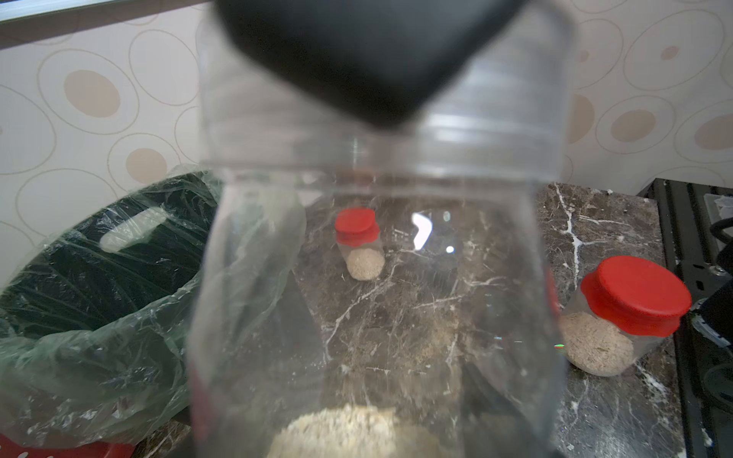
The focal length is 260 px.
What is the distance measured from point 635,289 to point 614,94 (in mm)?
434

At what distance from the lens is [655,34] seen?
0.412 m

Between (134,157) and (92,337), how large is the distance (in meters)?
0.415

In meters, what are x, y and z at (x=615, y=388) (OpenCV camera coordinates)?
(0.289, 0.171, 0.292)

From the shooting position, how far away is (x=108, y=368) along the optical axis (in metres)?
0.153

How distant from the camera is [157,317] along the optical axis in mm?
151

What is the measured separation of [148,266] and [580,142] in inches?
31.06

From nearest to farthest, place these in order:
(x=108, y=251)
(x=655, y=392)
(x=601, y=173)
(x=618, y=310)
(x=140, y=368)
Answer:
(x=140, y=368), (x=618, y=310), (x=108, y=251), (x=655, y=392), (x=601, y=173)

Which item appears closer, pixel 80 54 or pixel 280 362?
pixel 280 362

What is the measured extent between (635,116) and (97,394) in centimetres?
80.4

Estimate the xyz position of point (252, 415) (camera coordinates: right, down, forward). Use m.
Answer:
(-0.029, 0.046, 0.068)

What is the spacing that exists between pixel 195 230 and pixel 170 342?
0.630 ft

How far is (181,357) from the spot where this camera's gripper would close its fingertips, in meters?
0.152

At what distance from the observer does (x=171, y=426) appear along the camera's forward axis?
0.343m

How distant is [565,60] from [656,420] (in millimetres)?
532

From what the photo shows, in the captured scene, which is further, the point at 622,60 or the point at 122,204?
the point at 622,60

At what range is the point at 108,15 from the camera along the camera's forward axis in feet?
1.215

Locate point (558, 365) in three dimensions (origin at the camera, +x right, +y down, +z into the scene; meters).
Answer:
(0.243, 0.158, 0.318)

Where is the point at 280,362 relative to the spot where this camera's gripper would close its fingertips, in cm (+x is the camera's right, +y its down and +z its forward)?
(-10.3, 10.4, 22.0)

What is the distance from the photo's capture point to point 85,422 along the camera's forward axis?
0.171m

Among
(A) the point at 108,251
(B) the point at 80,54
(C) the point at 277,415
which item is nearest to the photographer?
(C) the point at 277,415

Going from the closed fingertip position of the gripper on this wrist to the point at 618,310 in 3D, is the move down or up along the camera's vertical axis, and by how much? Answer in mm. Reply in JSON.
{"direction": "down", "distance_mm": 21}

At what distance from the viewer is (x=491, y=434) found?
2.40 inches

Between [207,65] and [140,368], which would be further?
[207,65]

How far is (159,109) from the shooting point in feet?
1.469

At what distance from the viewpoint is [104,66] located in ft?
1.250

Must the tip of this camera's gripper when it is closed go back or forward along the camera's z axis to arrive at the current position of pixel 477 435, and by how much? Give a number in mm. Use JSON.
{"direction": "back", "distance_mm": 34}
